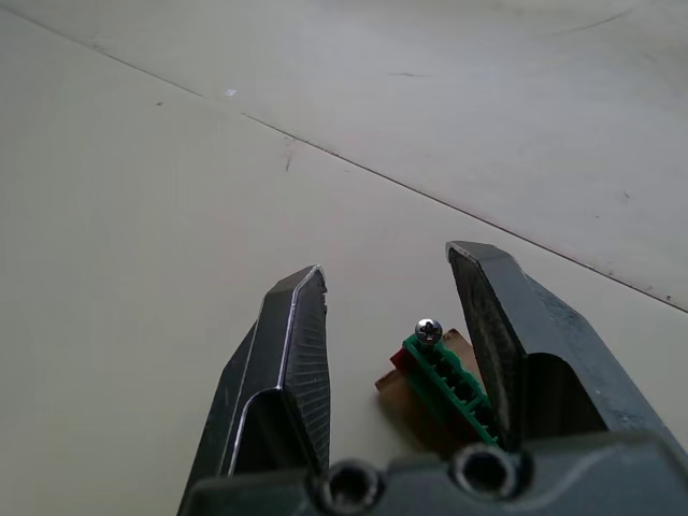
**Question:** Give me the range from the camera to the small green terminal block at (452, 376). [mm] Format: JSON
**Answer:** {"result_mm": 98}

**Question:** Roughly how far is the surface at (217, 112) from the small green terminal block at (452, 376) in the actual scene in mm? Format: JSON
**Answer:** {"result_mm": 151}

**Question:** closer one? the surface at (256, 410) / the surface at (339, 176)
Format: JSON
**Answer:** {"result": "surface at (256, 410)"}

**Question:** Where along the depth axis is the surface at (401, 202), counting from the camera in mm? Format: JSON
**Answer:** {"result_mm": 150}

**Question:** Need to know the nearer one: the surface at (585, 256) or the surface at (314, 440). Format: JSON
**Answer:** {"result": "surface at (314, 440)"}

